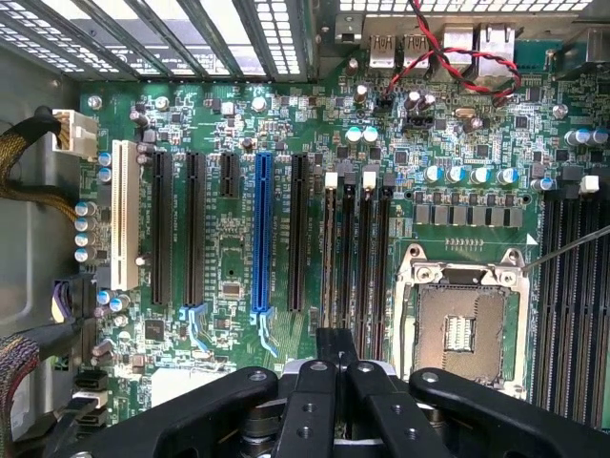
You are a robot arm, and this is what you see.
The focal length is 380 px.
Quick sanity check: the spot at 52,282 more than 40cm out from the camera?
No
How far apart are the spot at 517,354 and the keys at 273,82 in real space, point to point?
I can't tell, because I don't see any keys.
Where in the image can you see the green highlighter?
This image doesn't seem to have a green highlighter in it.
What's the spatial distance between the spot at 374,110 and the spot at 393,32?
4.0cm
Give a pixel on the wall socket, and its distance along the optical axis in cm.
The camera can't see the wall socket from here.
